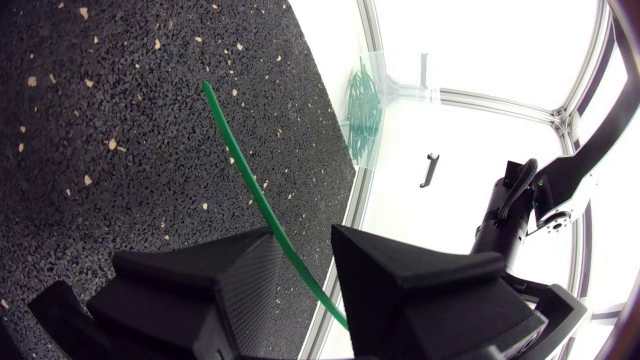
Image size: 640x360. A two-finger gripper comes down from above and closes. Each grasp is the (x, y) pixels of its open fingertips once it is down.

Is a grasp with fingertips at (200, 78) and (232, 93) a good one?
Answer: No

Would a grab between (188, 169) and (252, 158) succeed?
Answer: Yes

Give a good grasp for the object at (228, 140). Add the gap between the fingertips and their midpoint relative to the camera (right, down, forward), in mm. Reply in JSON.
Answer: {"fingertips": [[191, 131], [245, 131]], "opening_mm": 43, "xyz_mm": [-52, -22, 124]}

